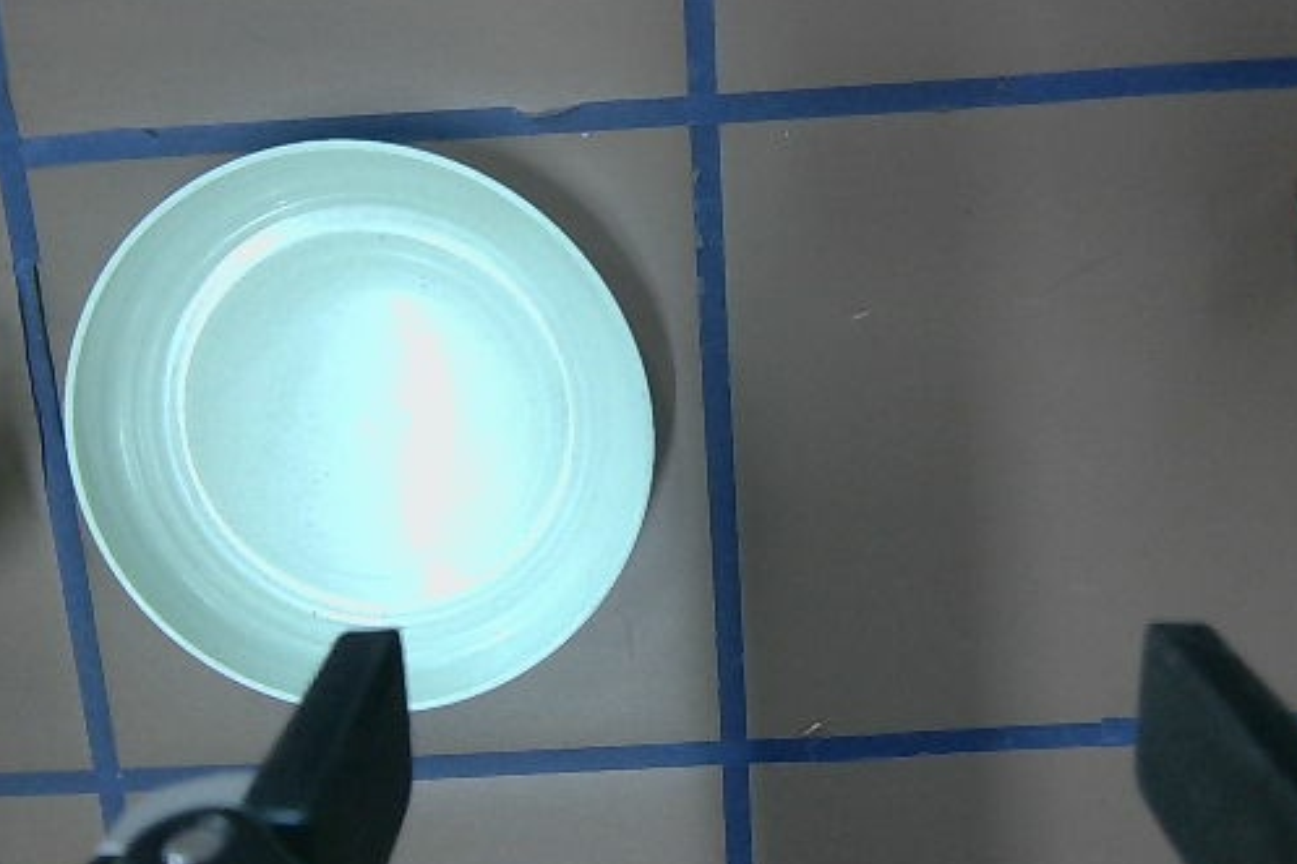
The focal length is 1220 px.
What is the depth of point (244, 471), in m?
0.432
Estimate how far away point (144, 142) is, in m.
0.417
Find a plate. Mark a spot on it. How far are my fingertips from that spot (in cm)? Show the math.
Where the fingertips would meet: pixel (771, 652), depth ~ 15.9 cm
Plate: pixel (358, 400), depth ~ 42.8 cm
Ahead = object depth - fingertip depth = 42.8 - 15.9 = 26.9 cm
Right of the fingertips ~ -12.5 cm
Down from the fingertips ~ -2.3 cm
Distance = sqrt(ahead**2 + right**2 + down**2) = sqrt(26.9**2 + (-12.5)**2 + (-2.3)**2) = 29.8 cm
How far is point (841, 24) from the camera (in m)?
0.406
